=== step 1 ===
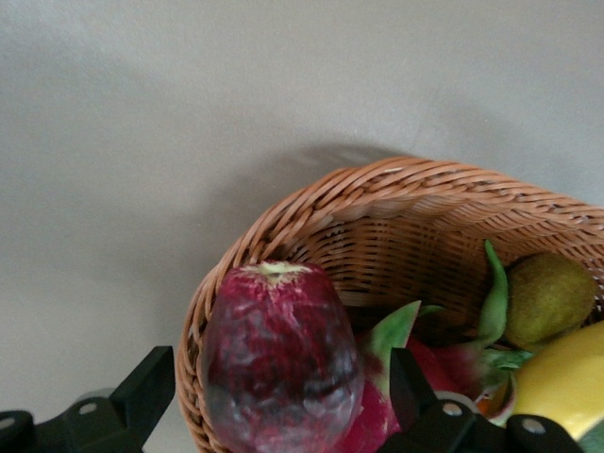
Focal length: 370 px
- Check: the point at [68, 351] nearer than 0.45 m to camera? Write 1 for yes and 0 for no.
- 1
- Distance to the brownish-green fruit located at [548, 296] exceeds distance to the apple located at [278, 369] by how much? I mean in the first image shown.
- 0.098 m
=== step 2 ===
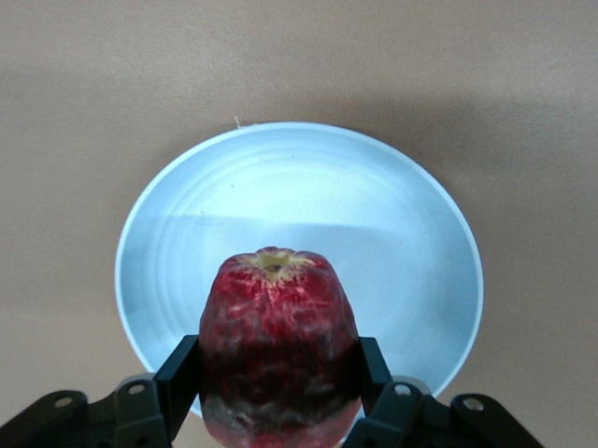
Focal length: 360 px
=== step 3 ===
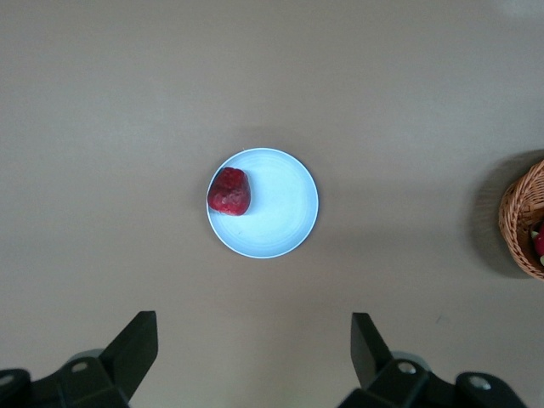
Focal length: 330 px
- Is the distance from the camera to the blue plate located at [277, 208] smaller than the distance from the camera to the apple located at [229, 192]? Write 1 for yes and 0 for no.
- 0
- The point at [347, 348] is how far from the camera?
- 0.668 m
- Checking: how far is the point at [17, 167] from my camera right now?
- 0.587 m
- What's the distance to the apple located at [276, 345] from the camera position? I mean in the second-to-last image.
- 0.123 m
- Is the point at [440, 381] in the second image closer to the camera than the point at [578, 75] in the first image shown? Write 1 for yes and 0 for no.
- 1
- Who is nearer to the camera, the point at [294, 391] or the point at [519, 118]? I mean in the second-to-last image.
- the point at [294, 391]
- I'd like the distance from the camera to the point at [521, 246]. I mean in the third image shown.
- 0.601 m
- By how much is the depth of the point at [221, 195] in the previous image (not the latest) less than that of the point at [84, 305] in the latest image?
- 0.438 m
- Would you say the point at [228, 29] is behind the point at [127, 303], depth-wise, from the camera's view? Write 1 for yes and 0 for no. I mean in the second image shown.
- 0
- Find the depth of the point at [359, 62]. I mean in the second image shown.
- 0.177 m
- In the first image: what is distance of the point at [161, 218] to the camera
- 0.228 m
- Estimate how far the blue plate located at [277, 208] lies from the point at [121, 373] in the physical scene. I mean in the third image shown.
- 0.499 m
